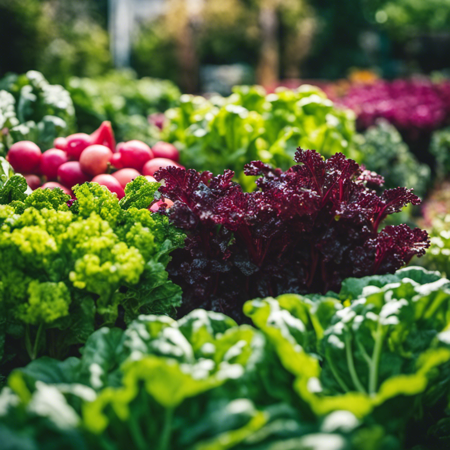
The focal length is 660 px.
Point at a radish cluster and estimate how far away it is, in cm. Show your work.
Location: (91, 162)
Edges: (9, 162), (177, 159)
Apparent span = √((177 − 9)² + (162 − 159)²) = 168 px
Real span ≈ 19.6 cm
Depth = focal length × real span ÷ apparent span = 660 × 19.6 ÷ 168 = 77.0 cm
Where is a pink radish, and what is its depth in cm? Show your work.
Location: (157, 165)
Edges: (142, 168), (177, 162)
Apparent span = √((177 − 142)² + (168 − 162)²) = 36 px
Real span ≈ 4.1 cm
Depth = focal length × real span ÷ apparent span = 660 × 4.1 ÷ 36 = 75.2 cm
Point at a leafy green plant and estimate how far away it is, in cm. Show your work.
Location: (257, 128)
Edges: (162, 133), (354, 123)
Apparent span = √((354 − 162)² + (133 − 123)²) = 192 px
Real span ≈ 25.2 cm
Depth = focal length × real span ÷ apparent span = 660 × 25.2 ÷ 192 = 86.6 cm
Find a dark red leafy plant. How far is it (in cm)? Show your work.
Location: (283, 231)
Edges: (172, 252), (425, 231)
Apparent span = √((425 − 172)² + (252 − 231)²) = 254 px
Real span ≈ 23.7 cm
Depth = focal length × real span ÷ apparent span = 660 × 23.7 ÷ 254 = 61.6 cm
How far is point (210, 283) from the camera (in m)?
0.620
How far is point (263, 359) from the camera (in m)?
0.500
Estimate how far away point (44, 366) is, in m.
0.523
